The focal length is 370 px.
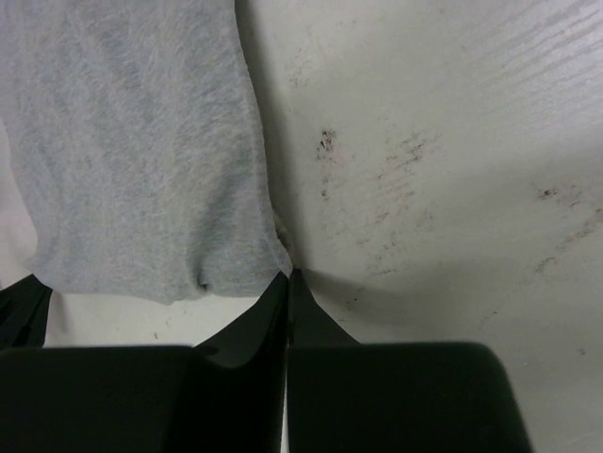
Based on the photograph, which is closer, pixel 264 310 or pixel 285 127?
pixel 264 310

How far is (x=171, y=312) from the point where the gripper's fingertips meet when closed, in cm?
11.9

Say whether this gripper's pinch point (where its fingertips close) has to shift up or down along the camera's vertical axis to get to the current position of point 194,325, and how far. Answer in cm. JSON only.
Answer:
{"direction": "down", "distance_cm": 3.7}

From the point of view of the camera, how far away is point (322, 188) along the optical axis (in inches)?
5.25

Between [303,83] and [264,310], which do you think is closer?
[264,310]

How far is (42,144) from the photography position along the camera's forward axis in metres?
0.283

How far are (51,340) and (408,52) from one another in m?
0.534

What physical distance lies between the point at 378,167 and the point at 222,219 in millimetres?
70

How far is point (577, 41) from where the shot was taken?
0.080m

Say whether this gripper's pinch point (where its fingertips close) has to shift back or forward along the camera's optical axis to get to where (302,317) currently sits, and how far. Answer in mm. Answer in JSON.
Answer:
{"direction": "back", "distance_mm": 54}

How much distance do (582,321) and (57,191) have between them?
346mm

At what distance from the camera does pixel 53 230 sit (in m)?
0.329

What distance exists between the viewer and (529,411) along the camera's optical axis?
0.341 feet

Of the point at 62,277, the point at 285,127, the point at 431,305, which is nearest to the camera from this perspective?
the point at 431,305

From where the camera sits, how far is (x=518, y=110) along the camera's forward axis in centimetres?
9.0

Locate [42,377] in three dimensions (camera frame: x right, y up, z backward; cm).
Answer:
(-2.3, -1.3, -3.2)

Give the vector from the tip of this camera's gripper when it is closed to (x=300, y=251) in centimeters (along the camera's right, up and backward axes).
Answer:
(0.4, 1.1, 0.2)

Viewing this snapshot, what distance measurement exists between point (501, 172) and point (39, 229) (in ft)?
1.353

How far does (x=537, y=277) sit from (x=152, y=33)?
17.9 centimetres

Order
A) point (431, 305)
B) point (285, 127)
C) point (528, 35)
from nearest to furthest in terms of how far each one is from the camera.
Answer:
point (528, 35) < point (431, 305) < point (285, 127)

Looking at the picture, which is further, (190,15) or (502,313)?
(190,15)

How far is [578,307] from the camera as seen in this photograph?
9.1cm

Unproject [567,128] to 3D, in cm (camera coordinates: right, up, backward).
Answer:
(6.1, 2.3, -8.4)

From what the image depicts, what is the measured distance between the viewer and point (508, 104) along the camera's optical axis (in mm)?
91

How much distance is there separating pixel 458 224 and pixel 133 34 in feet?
0.569

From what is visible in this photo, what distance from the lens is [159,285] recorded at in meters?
0.204

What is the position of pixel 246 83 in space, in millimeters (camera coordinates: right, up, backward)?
(-21, 54, -135)
